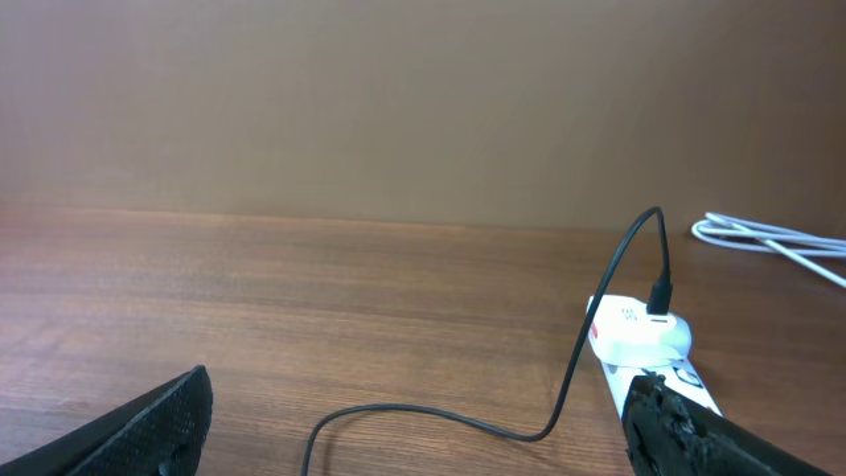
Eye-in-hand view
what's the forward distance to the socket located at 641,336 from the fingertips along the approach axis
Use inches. It's 7.6in.
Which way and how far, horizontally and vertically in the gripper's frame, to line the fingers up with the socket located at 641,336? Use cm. It's 16.8cm right and 13.2cm down in the gripper's frame.
